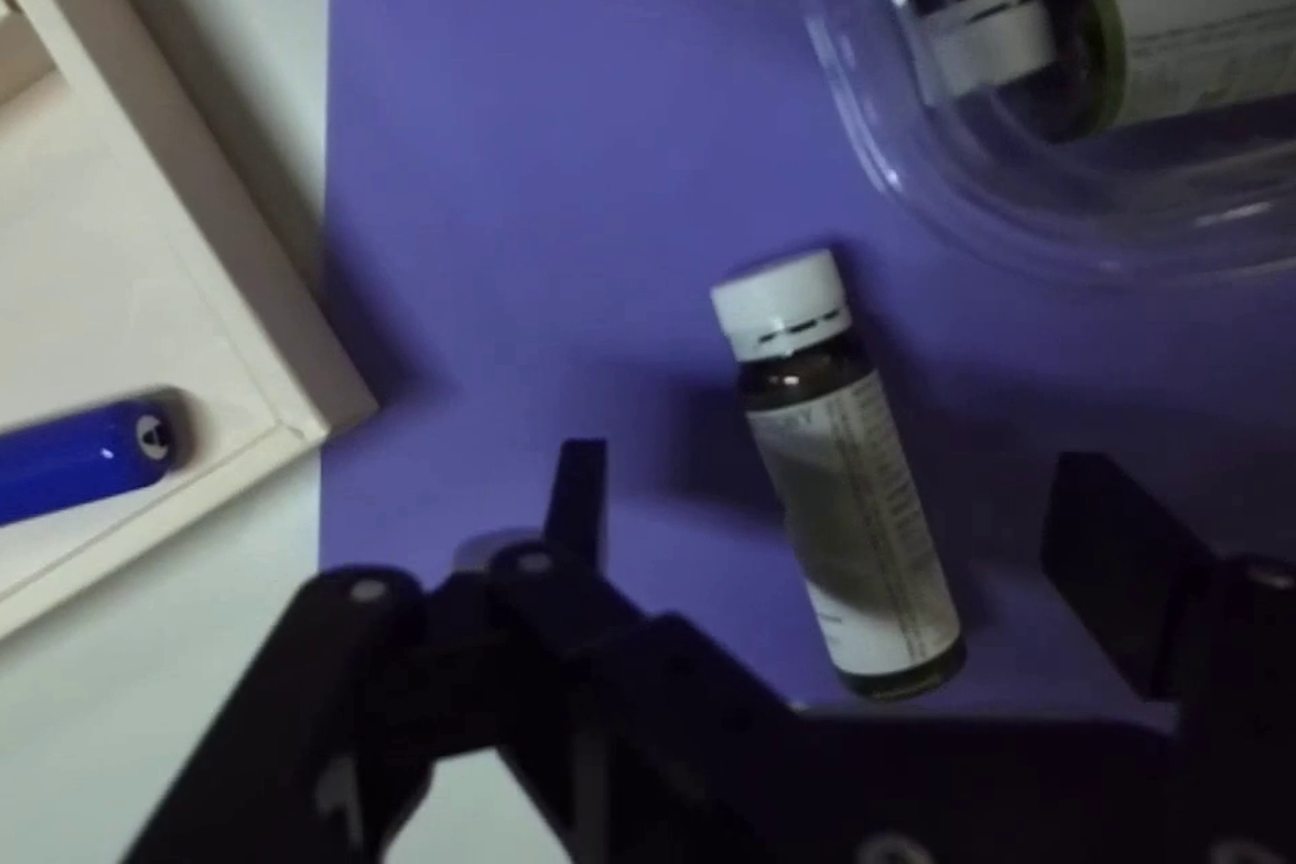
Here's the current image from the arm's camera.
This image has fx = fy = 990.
physical length of the small bottle (m) = 0.079
camera depth of the small bottle (m) = 0.167
width of the small bottle in scene (m) = 0.022
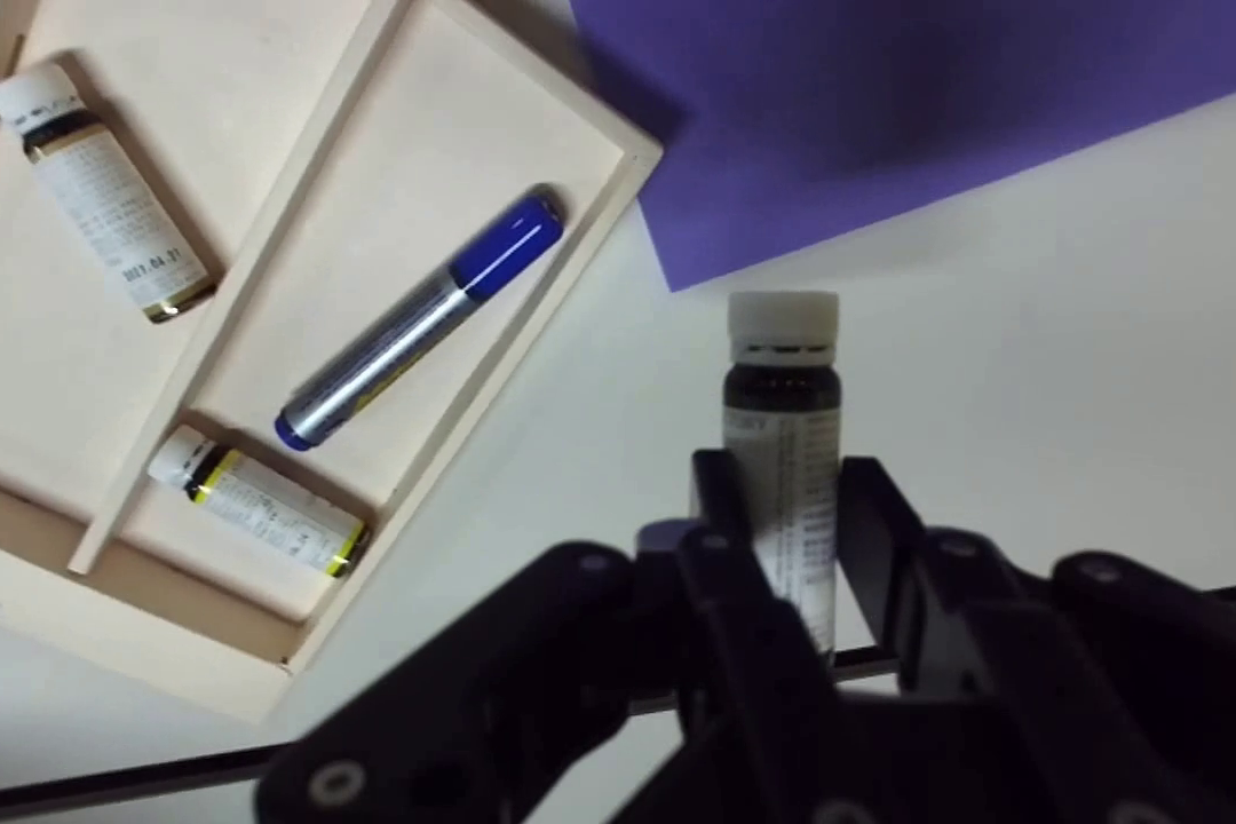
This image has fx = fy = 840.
physical length of the blue-capped marker (m) = 0.131
camera depth of the blue-capped marker (m) = 0.285
width of the blue-capped marker in scene (m) = 0.019
